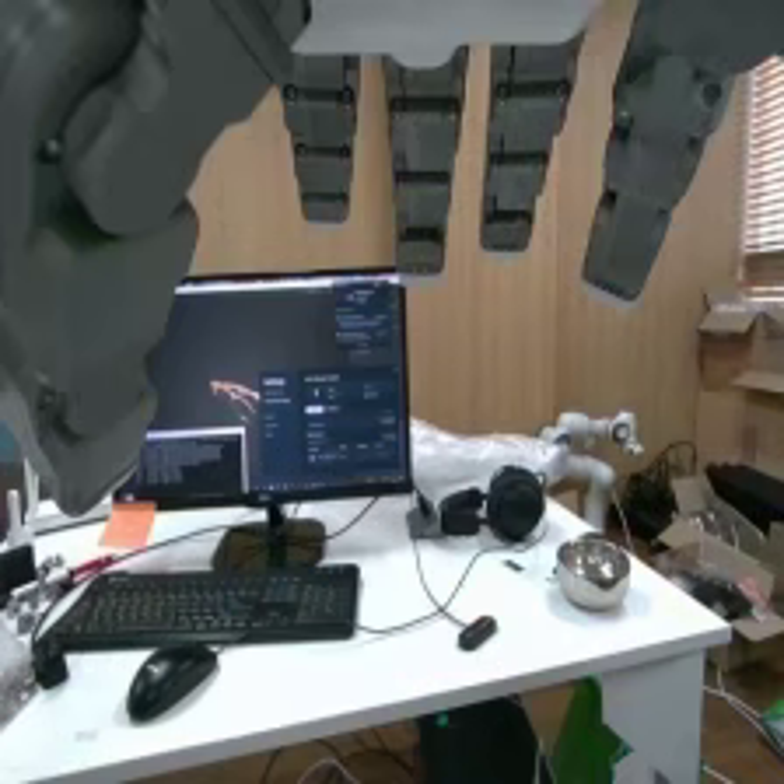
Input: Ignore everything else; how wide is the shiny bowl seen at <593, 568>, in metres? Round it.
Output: 0.11 metres
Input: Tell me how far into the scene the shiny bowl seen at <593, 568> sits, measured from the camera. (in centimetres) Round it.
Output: 74 centimetres
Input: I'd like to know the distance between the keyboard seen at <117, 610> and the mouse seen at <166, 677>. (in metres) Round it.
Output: 0.22 metres
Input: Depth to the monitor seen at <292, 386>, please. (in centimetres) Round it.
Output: 90 centimetres
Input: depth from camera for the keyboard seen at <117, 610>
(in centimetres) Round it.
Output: 73 centimetres
